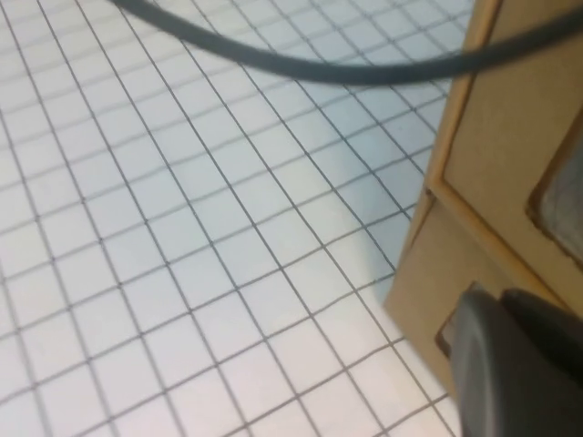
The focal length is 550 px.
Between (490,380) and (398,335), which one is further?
(398,335)

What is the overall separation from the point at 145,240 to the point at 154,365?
113mm

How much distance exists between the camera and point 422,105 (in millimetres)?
562

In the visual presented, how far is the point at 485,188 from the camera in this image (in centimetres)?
26.8

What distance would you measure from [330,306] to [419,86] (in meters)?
0.278

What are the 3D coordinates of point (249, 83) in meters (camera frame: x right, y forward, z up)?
(-0.037, 0.585, 0.150)

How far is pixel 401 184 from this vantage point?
1.646ft

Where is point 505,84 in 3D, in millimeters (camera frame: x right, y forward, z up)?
(90, 227, 58)

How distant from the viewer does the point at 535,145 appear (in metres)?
0.228

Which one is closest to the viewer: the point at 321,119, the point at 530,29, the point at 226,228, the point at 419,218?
the point at 530,29

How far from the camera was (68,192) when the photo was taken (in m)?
0.502

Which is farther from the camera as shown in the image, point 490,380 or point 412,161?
point 412,161

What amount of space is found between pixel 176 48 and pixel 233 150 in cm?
17.2

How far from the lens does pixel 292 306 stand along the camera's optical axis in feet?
1.413

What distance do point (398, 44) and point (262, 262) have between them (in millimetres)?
326

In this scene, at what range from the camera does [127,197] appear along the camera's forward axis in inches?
19.59

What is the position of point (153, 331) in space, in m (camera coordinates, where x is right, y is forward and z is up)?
(-0.099, 0.420, -0.082)

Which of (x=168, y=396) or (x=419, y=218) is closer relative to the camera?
(x=419, y=218)

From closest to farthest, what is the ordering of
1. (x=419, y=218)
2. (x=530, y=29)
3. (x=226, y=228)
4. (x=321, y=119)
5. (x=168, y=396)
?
(x=530, y=29) < (x=419, y=218) < (x=168, y=396) < (x=226, y=228) < (x=321, y=119)

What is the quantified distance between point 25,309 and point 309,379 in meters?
0.228

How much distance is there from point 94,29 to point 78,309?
36.7cm

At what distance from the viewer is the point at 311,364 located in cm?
40.3

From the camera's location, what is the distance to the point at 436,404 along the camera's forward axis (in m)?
0.385
